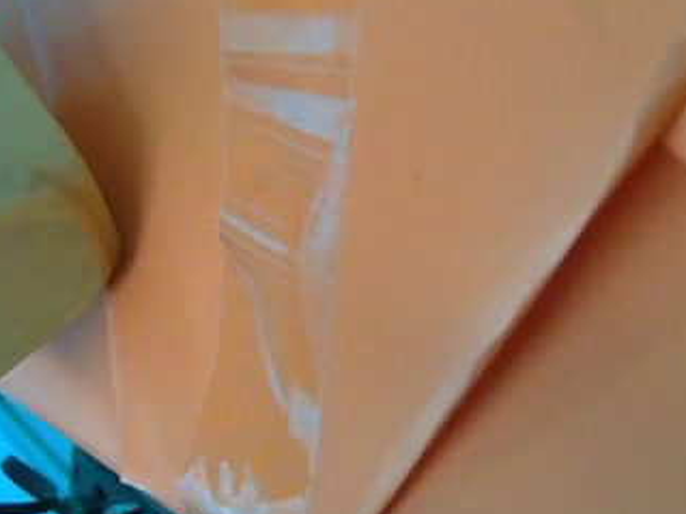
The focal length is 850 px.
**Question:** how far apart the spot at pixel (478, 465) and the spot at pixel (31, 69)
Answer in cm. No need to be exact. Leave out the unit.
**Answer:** 7

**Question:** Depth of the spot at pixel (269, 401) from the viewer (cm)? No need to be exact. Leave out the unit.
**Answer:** 6

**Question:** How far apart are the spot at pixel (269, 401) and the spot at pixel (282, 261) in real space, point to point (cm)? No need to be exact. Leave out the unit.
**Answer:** 1

